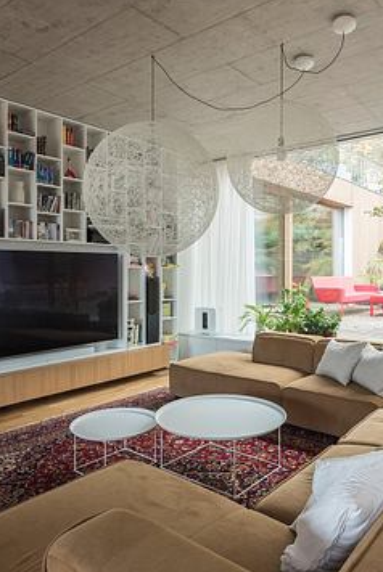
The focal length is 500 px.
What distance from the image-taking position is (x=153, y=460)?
3222 millimetres

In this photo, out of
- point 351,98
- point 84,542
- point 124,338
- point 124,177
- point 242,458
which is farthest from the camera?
point 124,338

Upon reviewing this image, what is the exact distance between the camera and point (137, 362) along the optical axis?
534cm

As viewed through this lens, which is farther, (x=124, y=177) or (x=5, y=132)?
(x=5, y=132)

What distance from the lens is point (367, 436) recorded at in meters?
2.45

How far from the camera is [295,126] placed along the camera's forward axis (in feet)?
8.77

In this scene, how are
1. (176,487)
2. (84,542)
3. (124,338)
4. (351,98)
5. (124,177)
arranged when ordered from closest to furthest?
(84,542) < (176,487) < (124,177) < (351,98) < (124,338)

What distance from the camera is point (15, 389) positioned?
4.35 m

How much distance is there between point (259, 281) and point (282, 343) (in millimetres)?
2052

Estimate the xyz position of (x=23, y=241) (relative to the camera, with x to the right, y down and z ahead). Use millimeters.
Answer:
(-1534, -414, 4753)

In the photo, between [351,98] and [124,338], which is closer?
[351,98]

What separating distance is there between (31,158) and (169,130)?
2445 mm

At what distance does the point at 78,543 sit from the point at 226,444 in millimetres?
2480

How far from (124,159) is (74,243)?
8.30 ft

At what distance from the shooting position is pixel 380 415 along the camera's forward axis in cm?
280

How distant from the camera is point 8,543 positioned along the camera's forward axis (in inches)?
63.0

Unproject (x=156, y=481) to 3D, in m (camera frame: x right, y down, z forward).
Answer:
(-0.13, 0.78, 2.03)

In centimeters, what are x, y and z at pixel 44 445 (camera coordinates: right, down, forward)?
(-98, 107, 348)

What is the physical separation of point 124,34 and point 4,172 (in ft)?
6.41

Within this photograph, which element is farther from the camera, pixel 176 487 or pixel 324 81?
pixel 324 81

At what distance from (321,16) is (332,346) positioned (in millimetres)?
2250

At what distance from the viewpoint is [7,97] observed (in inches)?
170

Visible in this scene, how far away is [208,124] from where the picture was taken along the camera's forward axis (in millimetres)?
4621
